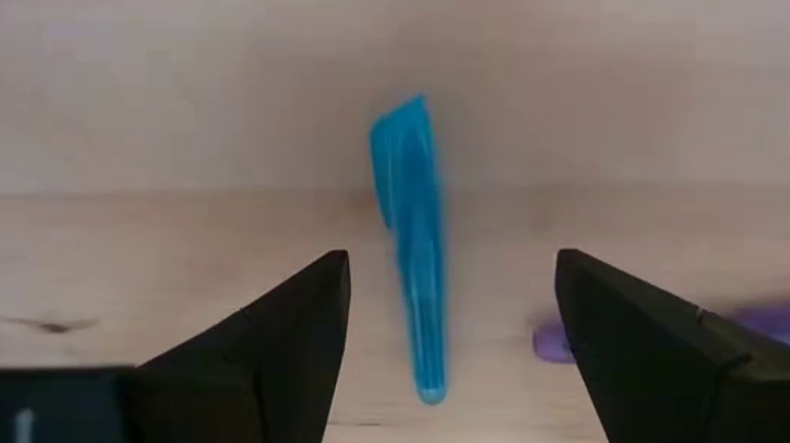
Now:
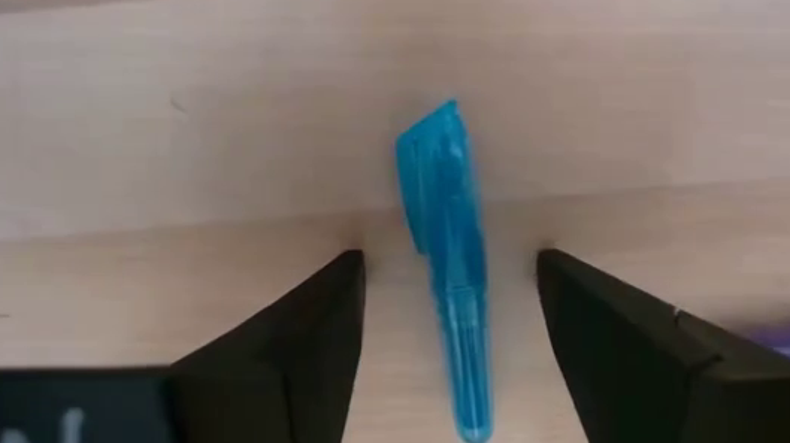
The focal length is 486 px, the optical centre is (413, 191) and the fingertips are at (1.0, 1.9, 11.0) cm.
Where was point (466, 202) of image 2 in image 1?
[430, 186]
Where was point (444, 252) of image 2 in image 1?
[409, 229]
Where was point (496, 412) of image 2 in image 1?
[451, 374]
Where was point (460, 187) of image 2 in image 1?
[424, 173]
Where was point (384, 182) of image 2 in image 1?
[363, 163]
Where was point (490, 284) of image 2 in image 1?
[449, 260]
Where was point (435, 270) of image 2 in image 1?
[400, 244]
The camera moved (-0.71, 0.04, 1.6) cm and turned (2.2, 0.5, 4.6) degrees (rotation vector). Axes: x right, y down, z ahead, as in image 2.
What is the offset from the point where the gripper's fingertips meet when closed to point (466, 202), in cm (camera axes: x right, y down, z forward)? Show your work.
Match in image 1: (430, 186)
Lens distortion: small
Corrected for the turn = (430, 186) rotated by (-2.2, -0.5, -4.6) degrees = (426, 203)
Disparity in x = 426 - 466 = -40 px
Pixels from centre = 426 - 413 = 13 px
Depth = (focal length · move right - pixels from centre · move ahead) / disparity = (486 · (-0.71) - 13 · 1.6) / (-40) = (-345.06 - 20.8) / (-40) = -365.86 / (-40) = 9.1 cm
Right of the camera = (x - centre x) · depth / focal length = (466 - 413) · 9.1 / 486 = 1.0 cm
Down from the camera = (y - centre y) · depth / focal length = (202 - 191) · 9.1 / 486 = 0.2 cm
From the fingertips = (right, down, depth) - fingertips = (1.0, 0.2, 9.1) - (1.0, 1.9, 11.0) = (0.0, -1.7, -1.9) cm
Between the fingers? no
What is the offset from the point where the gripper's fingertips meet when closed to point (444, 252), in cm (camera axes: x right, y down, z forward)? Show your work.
Match in image 1: (409, 229)
Lens distortion: small
Corrected for the turn = (409, 229) rotated by (-2.2, -0.5, -4.6) degrees = (409, 248)
Disparity in x = 409 - 444 = -35 px
Pixels from centre = 409 - 413 = -4 px
Depth = (focal length · move right - pixels from centre · move ahead) / disparity = (486 · (-0.71) - (-4) · 1.6) / (-35) = (-345.06 - (-6.4)) / (-35) = -338.66 / (-35) = 9.7 cm
Right of the camera = (x - centre x) · depth / focal length = (444 - 413) · 9.7 / 486 = 0.6 cm
Down from the camera = (y - centre y) · depth / focal length = (252 - 191) · 9.7 / 486 = 1.2 cm
From the fingertips = (right, down, depth) - fingertips = (0.6, 1.2, 9.7) - (1.0, 1.9, 11.0) = (-0.4, -0.7, -1.3) cm
Between the fingers? maybe
